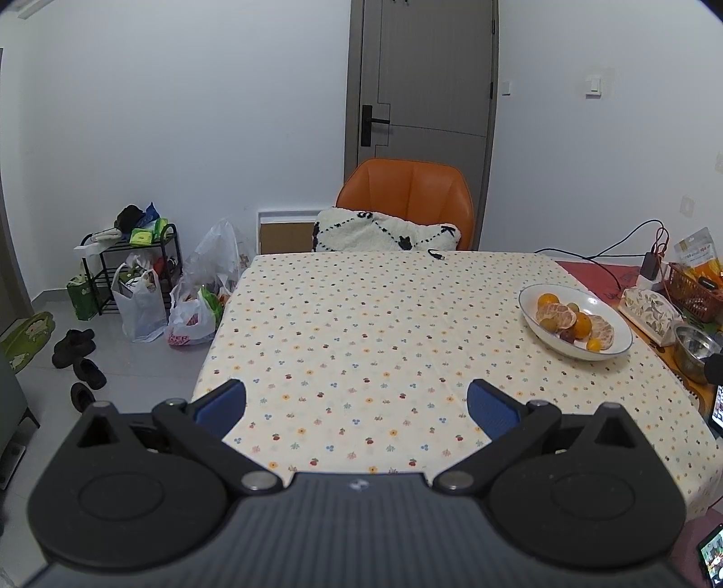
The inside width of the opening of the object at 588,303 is 0.191 m.
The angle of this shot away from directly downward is 62°.
